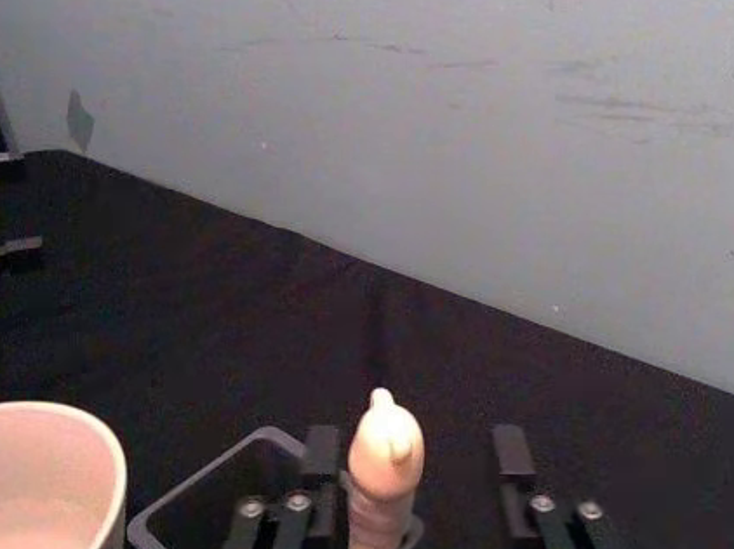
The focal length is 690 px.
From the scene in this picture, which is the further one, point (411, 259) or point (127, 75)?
point (127, 75)

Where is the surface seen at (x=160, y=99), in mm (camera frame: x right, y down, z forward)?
(-206, -175, 681)

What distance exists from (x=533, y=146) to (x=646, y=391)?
0.163m

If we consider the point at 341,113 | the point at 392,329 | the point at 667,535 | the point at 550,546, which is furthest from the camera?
the point at 341,113

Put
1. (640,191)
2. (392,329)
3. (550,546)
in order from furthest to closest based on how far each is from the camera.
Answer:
(392,329) → (640,191) → (550,546)

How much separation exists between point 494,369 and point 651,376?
0.094 metres

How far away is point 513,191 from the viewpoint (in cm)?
45.1

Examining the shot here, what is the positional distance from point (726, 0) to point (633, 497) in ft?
0.815

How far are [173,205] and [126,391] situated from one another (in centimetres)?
29.3

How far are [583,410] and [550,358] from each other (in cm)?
4.9

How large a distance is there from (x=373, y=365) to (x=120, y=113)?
46.9 centimetres

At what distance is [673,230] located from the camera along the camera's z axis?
0.389 metres

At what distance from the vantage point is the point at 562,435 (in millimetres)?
378

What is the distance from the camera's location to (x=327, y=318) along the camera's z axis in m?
0.488

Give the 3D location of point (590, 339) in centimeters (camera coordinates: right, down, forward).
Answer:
(15.0, 4.4, 46.0)

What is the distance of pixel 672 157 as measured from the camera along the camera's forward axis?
37.2 cm

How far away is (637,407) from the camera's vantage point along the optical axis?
391 millimetres

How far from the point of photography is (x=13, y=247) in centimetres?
36.3

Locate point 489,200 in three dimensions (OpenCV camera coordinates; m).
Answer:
(0.084, -0.051, 0.466)

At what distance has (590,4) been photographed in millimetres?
366

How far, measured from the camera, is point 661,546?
0.315 metres

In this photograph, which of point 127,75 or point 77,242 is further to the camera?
point 127,75

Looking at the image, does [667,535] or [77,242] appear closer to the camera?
[667,535]
